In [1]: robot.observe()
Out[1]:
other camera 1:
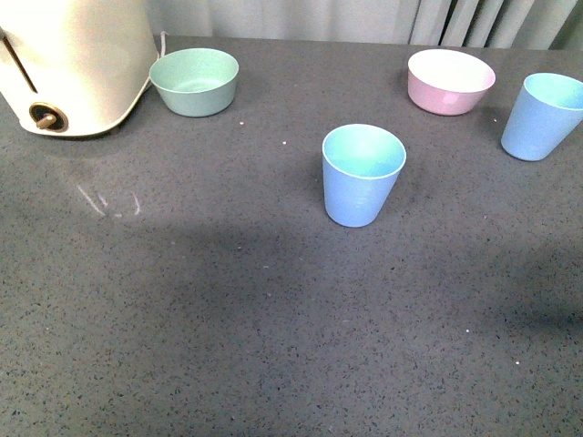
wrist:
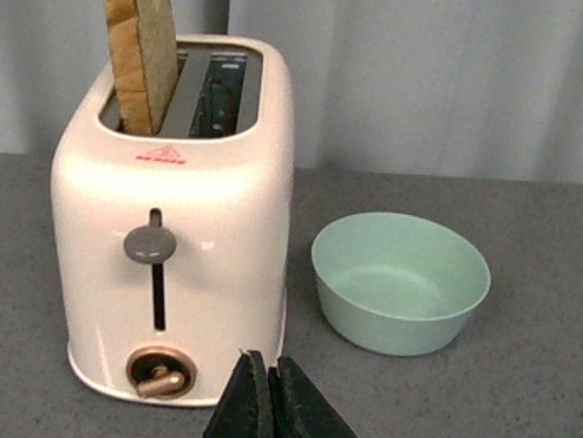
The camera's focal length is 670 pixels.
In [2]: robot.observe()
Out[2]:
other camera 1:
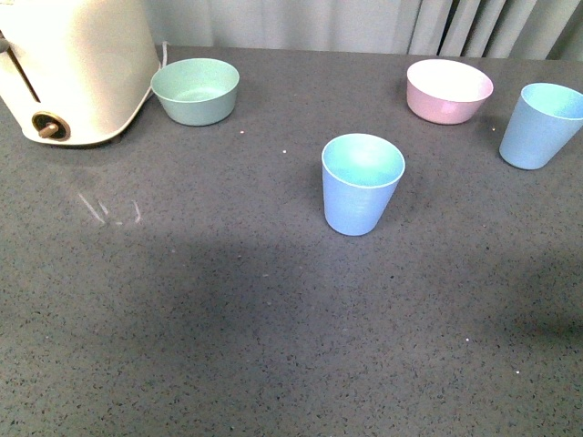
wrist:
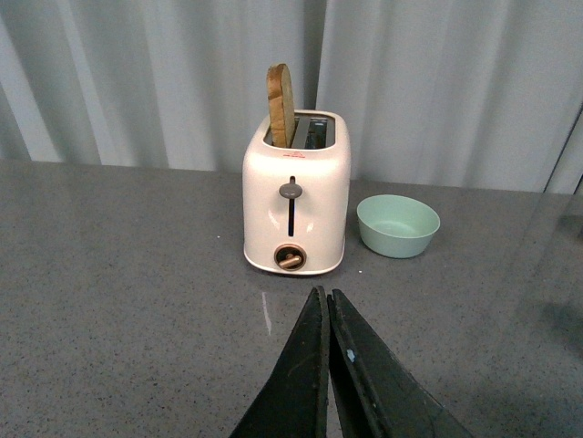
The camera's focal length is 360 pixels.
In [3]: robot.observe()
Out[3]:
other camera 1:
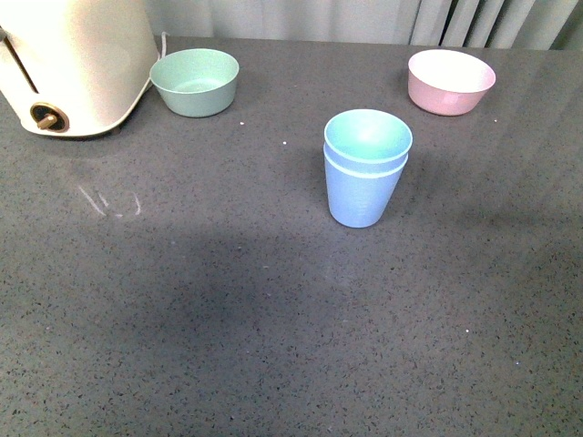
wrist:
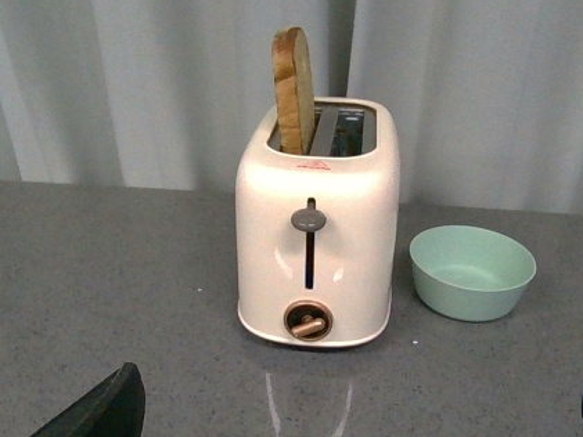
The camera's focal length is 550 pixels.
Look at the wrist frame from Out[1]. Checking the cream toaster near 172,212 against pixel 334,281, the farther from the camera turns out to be pixel 334,281.
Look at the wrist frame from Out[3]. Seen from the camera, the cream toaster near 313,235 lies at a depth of 40.0 centimeters.
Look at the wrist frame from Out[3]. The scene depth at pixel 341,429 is 39.0 centimeters.
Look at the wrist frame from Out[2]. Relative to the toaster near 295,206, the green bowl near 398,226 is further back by 18.1 centimeters.
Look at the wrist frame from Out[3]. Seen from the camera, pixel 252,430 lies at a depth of 38.9 centimeters.
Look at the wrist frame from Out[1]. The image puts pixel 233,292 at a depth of 33.9 centimeters.
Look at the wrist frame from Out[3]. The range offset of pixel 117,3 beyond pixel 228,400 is 24.4 centimeters.
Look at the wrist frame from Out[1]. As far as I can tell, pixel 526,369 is 46.0 centimeters from the camera.
